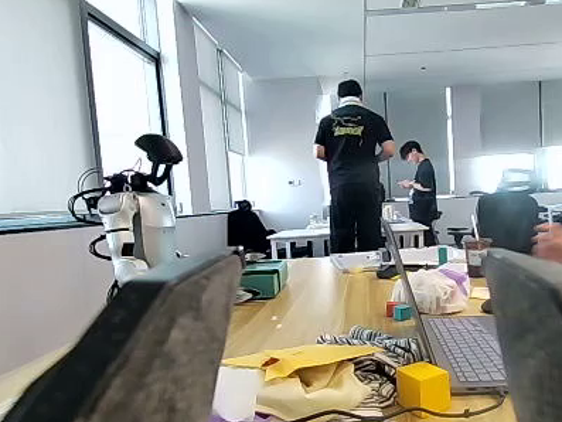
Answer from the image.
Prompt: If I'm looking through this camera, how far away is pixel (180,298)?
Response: Pixel (180,298) sits about 0.074 metres away.

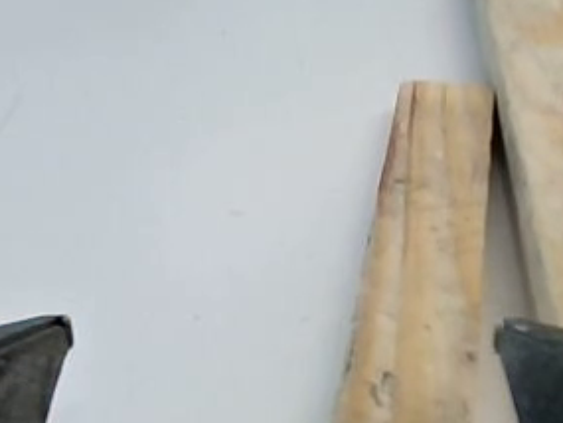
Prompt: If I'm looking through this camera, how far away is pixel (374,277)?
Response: Pixel (374,277) sits about 0.132 metres away.

